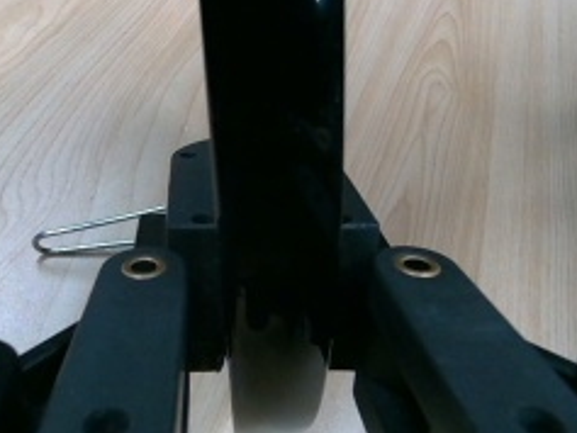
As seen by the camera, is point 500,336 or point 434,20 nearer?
point 500,336

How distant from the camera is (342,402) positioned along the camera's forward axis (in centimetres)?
19.3

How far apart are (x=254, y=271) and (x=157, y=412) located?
1.07 inches

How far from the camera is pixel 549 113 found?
0.339 m

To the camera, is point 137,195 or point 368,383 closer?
point 368,383

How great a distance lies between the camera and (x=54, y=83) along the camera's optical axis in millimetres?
255

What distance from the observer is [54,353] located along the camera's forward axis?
0.222 ft

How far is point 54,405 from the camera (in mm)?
52

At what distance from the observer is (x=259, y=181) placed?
2.75 inches

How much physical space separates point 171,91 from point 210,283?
210mm

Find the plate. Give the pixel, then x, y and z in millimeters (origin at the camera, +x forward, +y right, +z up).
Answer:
[269,66], at (64, -3, 18)

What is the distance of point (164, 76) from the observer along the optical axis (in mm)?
278

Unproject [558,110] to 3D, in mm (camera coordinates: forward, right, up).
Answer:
(343, 161, 65)

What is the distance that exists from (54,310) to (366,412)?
0.141 meters

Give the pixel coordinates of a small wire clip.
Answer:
(91, 237)

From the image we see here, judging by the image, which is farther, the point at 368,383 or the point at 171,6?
the point at 171,6

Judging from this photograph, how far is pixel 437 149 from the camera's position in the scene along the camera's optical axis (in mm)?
293

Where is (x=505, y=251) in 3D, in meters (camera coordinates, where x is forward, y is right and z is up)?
(0.259, 0.097, -0.016)

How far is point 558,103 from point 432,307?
1.056 ft
